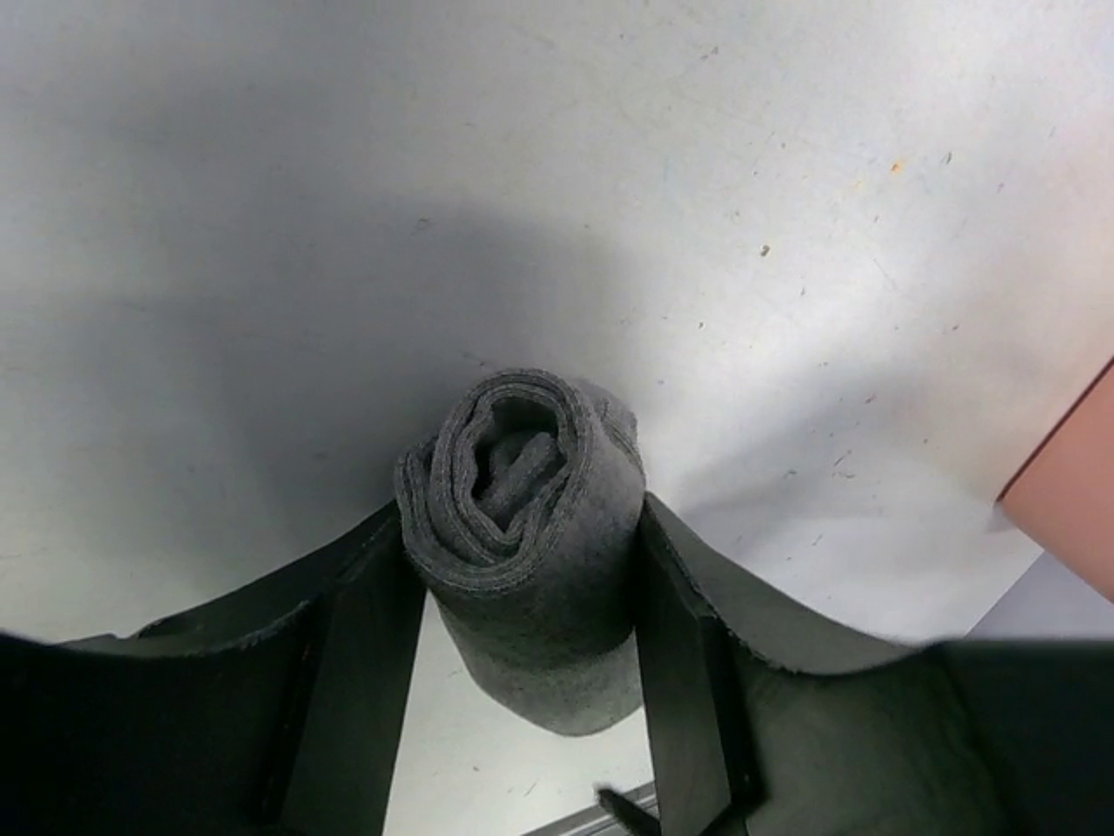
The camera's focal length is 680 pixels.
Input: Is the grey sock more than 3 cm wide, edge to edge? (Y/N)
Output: Y.
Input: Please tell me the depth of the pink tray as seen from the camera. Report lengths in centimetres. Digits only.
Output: 37.6
